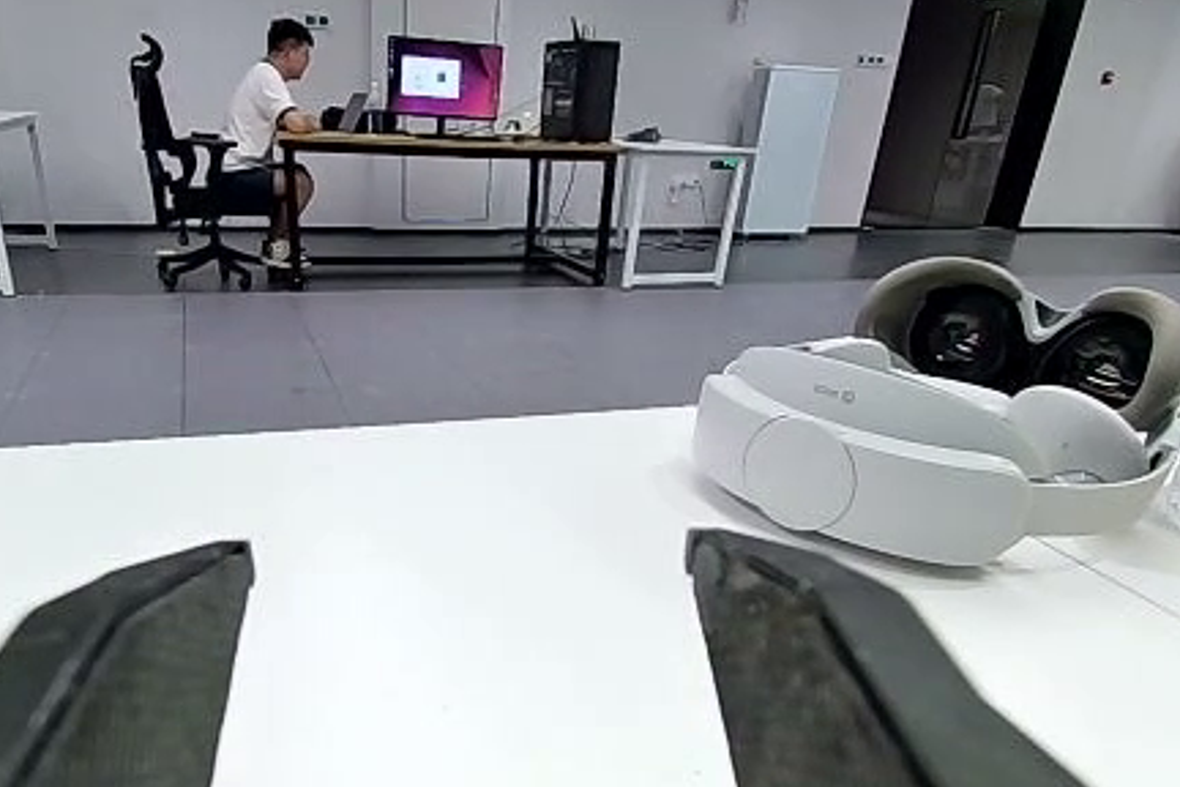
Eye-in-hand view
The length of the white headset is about 20 cm.
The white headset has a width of 8 cm.
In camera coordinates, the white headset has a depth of 34 cm.
